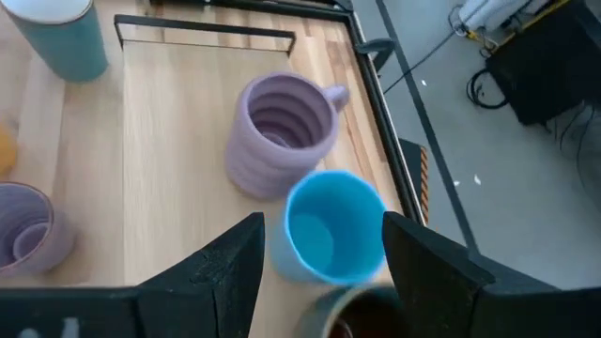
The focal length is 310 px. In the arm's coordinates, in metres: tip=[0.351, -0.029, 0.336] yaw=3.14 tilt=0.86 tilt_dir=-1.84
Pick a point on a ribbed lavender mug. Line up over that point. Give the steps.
Ribbed lavender mug: at (285, 130)
Where the gripper would land: (229, 297)
Offset right in the image: about 0.019 m
Offset up in the image: about 0.136 m
Image right, in the arm's axes = (cos(yaw), sin(yaw)) = (cos(3.14), sin(3.14)) = (-1.000, 0.002)
Image up, in the arm's axes = (-sin(yaw), cos(yaw)) = (-0.002, -1.000)
Move = offset right * image right + offset up * image up = 0.019 * (-1.000, 0.002) + 0.136 * (-0.002, -1.000) = (-0.019, -0.136) m
Target = tip + move = (0.351, -0.029) + (-0.019, -0.136) = (0.332, -0.165) m
Distance to move = sqrt((-0.019)^2 + (-0.136)^2) = 0.137 m
Lined up already (within 0.02 m)? 0.137 >= 0.02, so no
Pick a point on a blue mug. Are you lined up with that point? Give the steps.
Blue mug: at (326, 245)
Where the gripper would land: (229, 297)
Offset right in the image: about 0.079 m
Offset up in the image: about 0.041 m
Image right, in the arm's axes = (cos(yaw), sin(yaw)) = (cos(3.14), sin(3.14)) = (-1.000, 0.002)
Image up, in the arm's axes = (-sin(yaw), cos(yaw)) = (-0.002, -1.000)
Move = offset right * image right + offset up * image up = 0.079 * (-1.000, 0.002) + 0.041 * (-0.002, -1.000) = (-0.079, -0.041) m
Target = tip + move = (0.351, -0.029) + (-0.079, -0.041) = (0.272, -0.070) m
Distance to move = sqrt((-0.079)^2 + (-0.041)^2) = 0.089 m
Lined up (within 0.02 m)? 0.089 >= 0.02, so no
